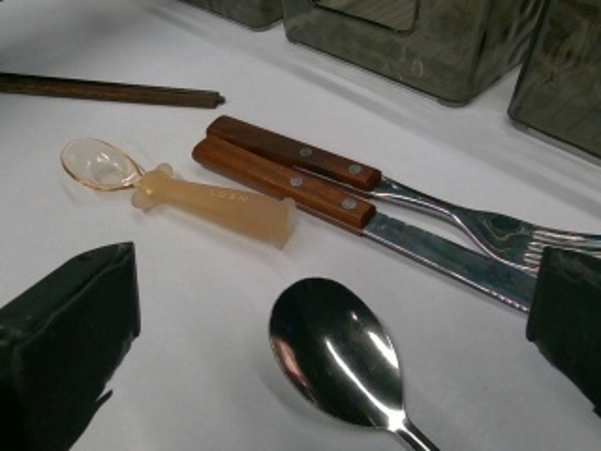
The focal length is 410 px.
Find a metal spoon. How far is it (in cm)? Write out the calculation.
Pixel: (340, 354)
Endpoints: (317, 407), (391, 343)
Size in the image = √((391 − 317)² + (407 − 343)²) = 98 px
Real size ≈ 3.1 cm
Distance = focal length × real size ÷ size in the image = 410 × 3.1 ÷ 98 = 13.0 cm
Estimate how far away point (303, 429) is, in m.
0.123
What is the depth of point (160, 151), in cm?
22.5
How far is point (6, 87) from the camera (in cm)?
29.7
